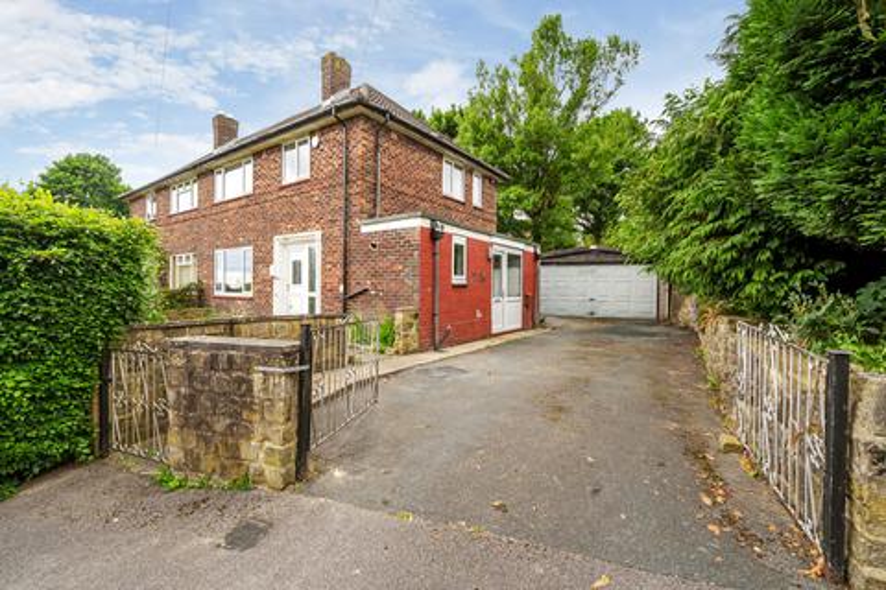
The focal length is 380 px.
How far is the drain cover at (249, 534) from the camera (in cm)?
251.6
